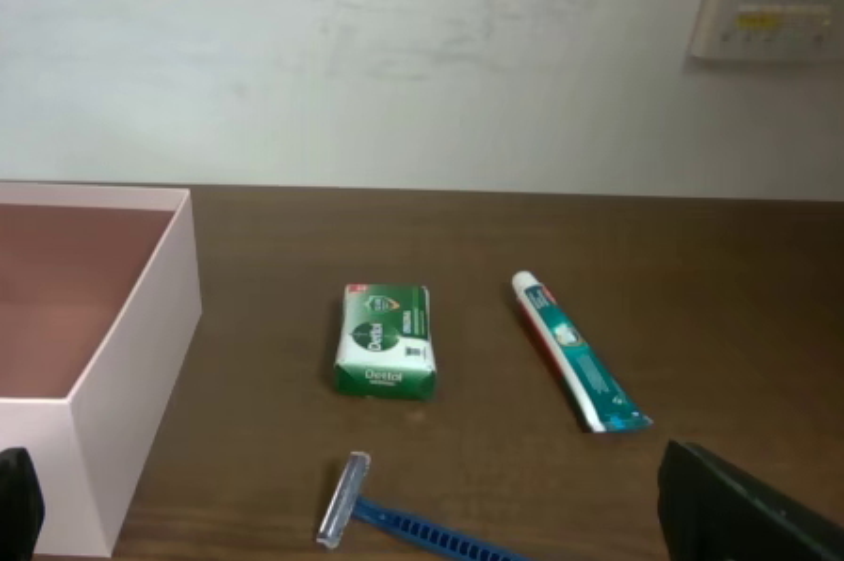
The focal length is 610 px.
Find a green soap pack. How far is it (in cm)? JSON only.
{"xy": [387, 356], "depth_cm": 34.7}
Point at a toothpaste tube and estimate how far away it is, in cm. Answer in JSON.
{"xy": [605, 403], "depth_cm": 33.9}
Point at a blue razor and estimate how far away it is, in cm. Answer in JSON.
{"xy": [441, 541], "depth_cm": 27.0}
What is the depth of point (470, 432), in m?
0.335
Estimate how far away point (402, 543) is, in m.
0.272
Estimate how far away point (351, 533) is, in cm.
27.7
